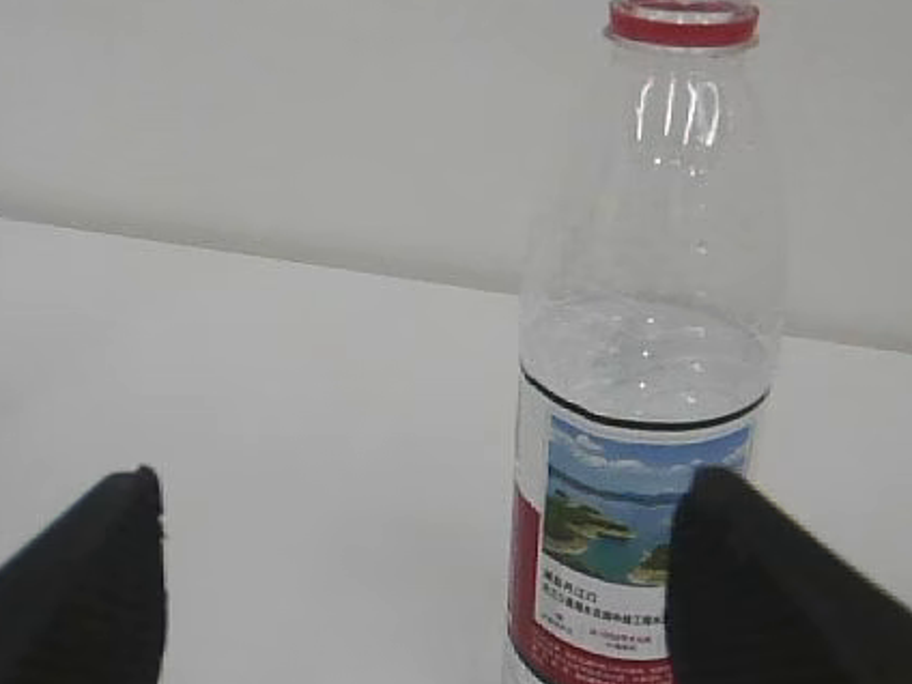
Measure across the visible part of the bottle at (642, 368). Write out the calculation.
Real span ≈ 5.5 cm
Edge pixels: (521, 360), (769, 378)
Apparent span = √((769 - 521)² + (378 - 360)²) = 249 px
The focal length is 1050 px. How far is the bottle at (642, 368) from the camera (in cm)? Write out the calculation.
Distance = focal length × real span / apparent span = 1050 × 5.5 / 249 = 23.2 cm
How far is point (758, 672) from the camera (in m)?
0.09
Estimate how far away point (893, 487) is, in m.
0.40
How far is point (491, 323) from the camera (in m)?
0.51
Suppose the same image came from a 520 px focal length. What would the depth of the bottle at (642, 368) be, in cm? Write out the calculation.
Distance = focal length × real span / apparent span = 520 × 5.5 / 249 = 11.5 cm
